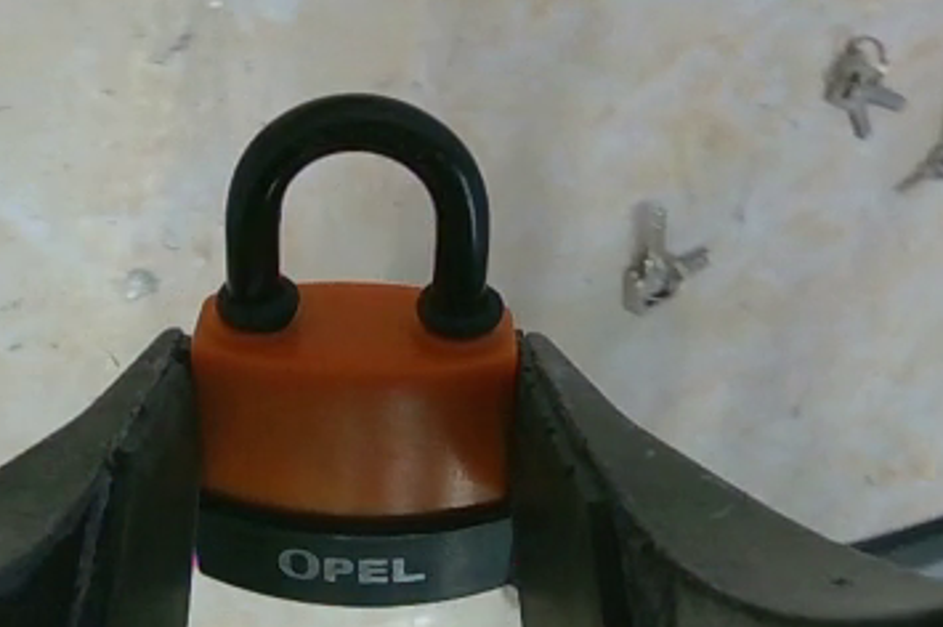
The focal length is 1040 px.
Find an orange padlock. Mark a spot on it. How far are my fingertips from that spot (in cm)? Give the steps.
Where the fingertips would meet: pixel (360, 361), depth ≈ 14.9 cm
Orange padlock: pixel (354, 413), depth ≈ 13.0 cm
Ahead = object depth - fingertip depth = 13.0 - 14.9 = -1.9 cm
Right of the fingertips ≈ -0.1 cm
Down from the fingertips ≈ 0.4 cm
Distance = sqrt(ahead^2 + right^2 + down^2) = sqrt((-1.9)^2 + (-0.1)^2 + 0.4^2) = 1.9 cm
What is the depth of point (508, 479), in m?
0.139
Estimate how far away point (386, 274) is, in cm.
32.1
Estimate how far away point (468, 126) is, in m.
0.317
